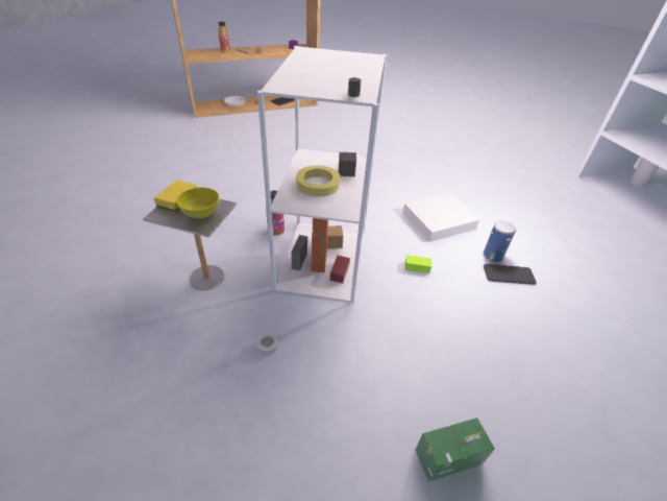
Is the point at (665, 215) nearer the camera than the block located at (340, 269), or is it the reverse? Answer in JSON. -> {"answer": "block located at (340, 269)"}
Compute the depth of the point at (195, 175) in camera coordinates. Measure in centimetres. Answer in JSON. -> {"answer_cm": 155.2}
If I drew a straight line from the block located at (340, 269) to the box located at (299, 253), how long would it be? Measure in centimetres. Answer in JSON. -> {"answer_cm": 12.6}
